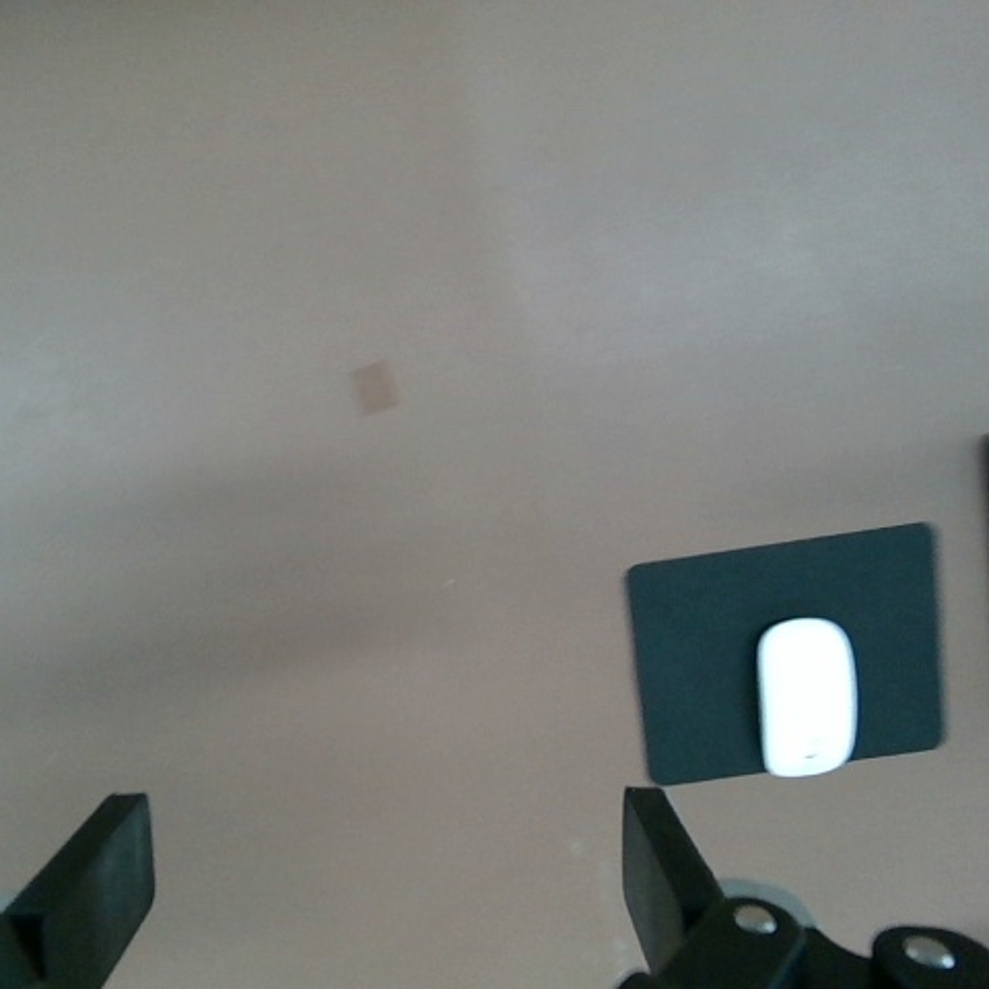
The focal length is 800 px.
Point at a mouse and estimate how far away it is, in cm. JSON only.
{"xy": [802, 658], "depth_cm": 52.5}
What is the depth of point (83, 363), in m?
0.508
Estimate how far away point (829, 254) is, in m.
0.488
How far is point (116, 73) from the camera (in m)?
0.473
